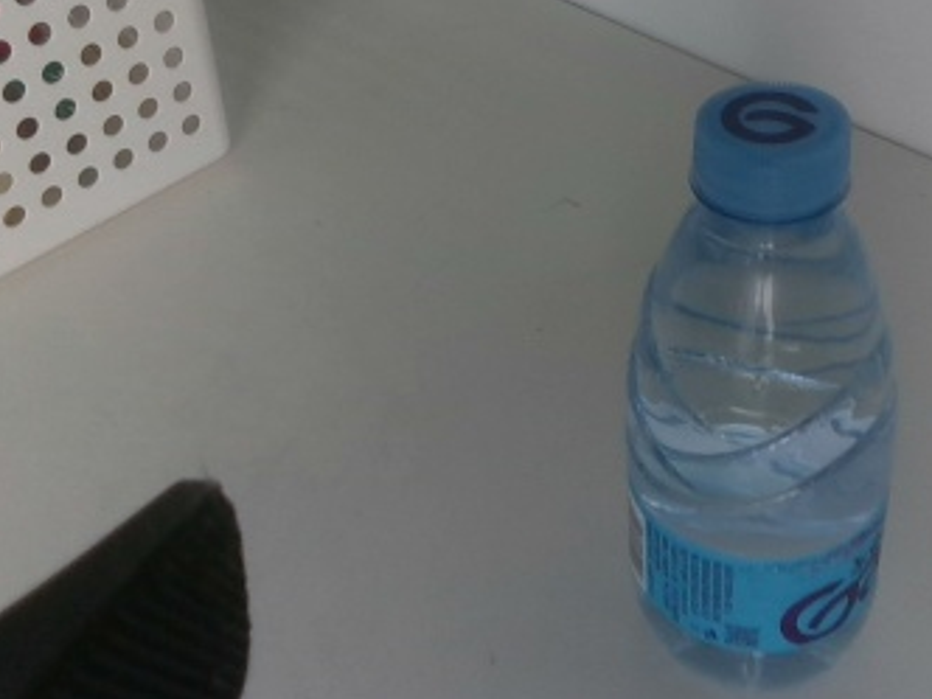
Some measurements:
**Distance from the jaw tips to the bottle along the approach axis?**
13.9 cm forward.

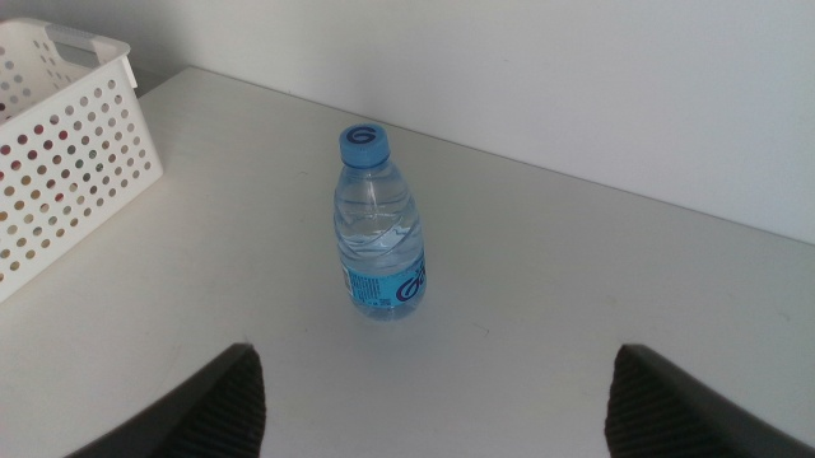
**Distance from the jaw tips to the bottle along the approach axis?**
27.0 cm forward.

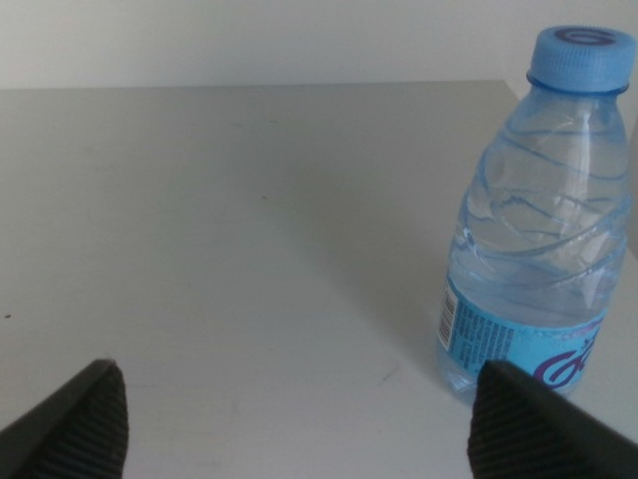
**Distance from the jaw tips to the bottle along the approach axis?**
10.6 cm forward.

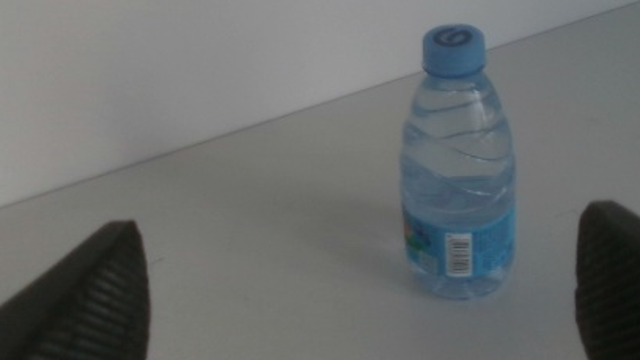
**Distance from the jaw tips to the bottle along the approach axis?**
23.3 cm forward.

